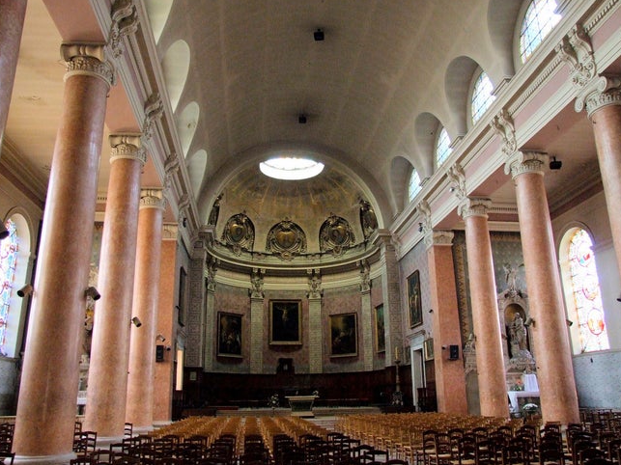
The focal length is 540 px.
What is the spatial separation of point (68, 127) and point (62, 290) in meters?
2.90

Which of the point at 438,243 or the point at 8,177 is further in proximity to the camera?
the point at 438,243

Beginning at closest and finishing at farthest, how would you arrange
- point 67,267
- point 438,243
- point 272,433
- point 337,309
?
point 67,267, point 272,433, point 438,243, point 337,309

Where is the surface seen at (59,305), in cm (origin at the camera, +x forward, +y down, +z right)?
(858, 116, -399)

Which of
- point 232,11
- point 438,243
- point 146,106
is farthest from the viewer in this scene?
point 438,243

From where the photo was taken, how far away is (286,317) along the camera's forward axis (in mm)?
33293

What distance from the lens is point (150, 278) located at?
53.0 ft

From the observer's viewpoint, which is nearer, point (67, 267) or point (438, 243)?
point (67, 267)

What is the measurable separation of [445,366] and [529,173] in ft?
30.1

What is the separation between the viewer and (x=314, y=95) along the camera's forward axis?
2423cm

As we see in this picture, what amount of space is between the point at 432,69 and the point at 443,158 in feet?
13.0

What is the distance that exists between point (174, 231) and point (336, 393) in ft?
51.0

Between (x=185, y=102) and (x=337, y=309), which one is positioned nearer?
(x=185, y=102)

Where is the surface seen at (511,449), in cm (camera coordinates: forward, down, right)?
(716, 286, 265)

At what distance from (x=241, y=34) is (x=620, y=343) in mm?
16877

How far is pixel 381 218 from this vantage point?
28034 millimetres

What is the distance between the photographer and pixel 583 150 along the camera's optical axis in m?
18.3

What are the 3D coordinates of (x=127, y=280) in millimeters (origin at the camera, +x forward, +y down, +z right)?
(12505, 1106, -4225)

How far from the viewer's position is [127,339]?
1229 cm

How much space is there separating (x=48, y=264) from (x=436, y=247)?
1653 cm

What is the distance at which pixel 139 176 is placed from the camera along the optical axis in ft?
44.6

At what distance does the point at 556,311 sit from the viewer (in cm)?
1406

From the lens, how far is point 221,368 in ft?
98.8
